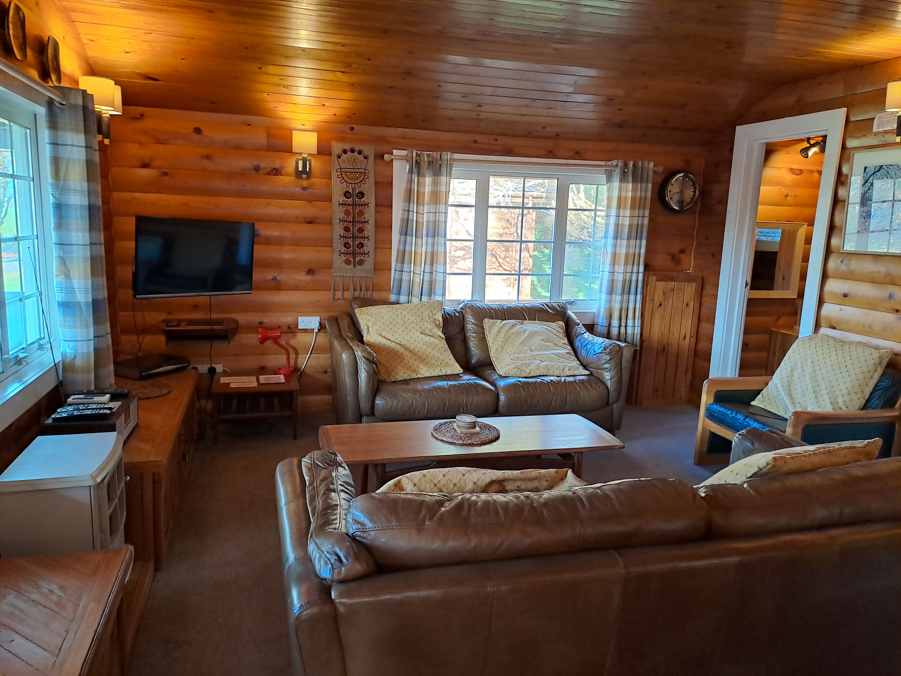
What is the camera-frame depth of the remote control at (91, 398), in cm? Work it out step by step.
Edge pixels: (67, 399), (110, 398)
Actual span across the line of sight ≈ 20.1 cm
Apparent span = sqrt((110 - 67)^2 + (399 - 398)^2) = 43 px
Focal length ≈ 650 px
Depth = focal length * actual span / apparent span = 650 * 20.1 / 43 = 303.8 cm
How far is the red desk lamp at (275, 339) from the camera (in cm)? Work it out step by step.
Edge pixels: (266, 329), (287, 376)
Actual span across the line of sight ≈ 35.2 cm
Apparent span = sqrt((287 - 266)^2 + (376 - 329)^2) = 51 px
Depth = focal length * actual span / apparent span = 650 * 35.2 / 51 = 448.6 cm
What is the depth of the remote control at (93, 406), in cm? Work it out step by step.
Edge pixels: (56, 410), (120, 405)
Actual span across the line of sight ≈ 28.0 cm
Apparent span = sqrt((120 - 56)^2 + (410 - 405)^2) = 64 px
Depth = focal length * actual span / apparent span = 650 * 28.0 / 64 = 284.4 cm
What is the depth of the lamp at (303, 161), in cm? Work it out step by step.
Edge pixels: (305, 130), (304, 179)
Actual span across the line of sight ≈ 31.0 cm
Apparent span = sqrt((305 - 304)^2 + (179 - 130)^2) = 49 px
Depth = focal length * actual span / apparent span = 650 * 31.0 / 49 = 411.2 cm
